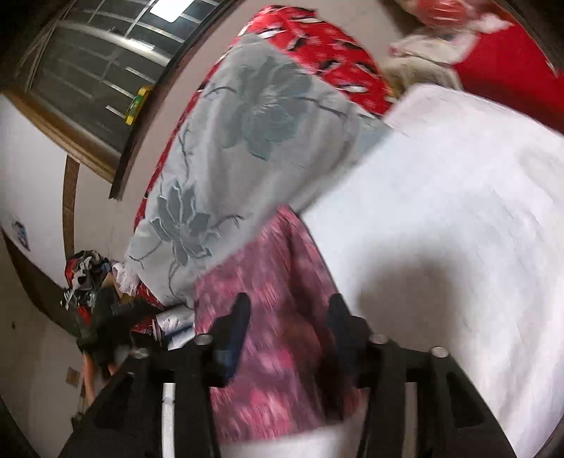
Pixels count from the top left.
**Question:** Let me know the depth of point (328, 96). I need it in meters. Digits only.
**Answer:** 0.248

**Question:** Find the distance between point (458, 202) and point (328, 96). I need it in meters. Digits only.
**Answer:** 0.219

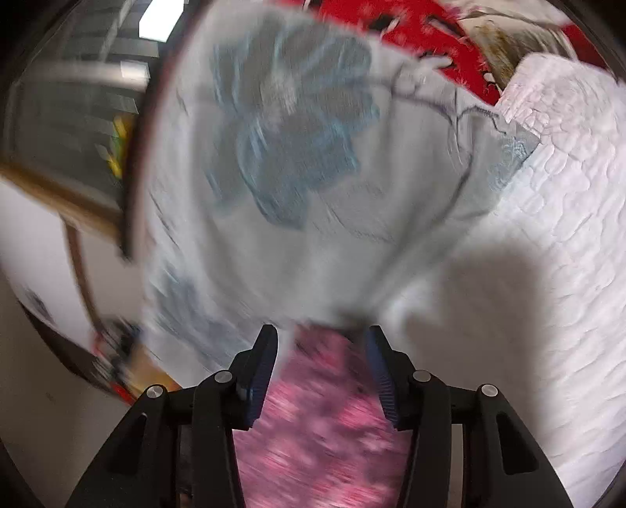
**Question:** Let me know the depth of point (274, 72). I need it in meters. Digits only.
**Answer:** 0.115

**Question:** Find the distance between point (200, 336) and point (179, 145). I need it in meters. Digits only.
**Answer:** 0.216

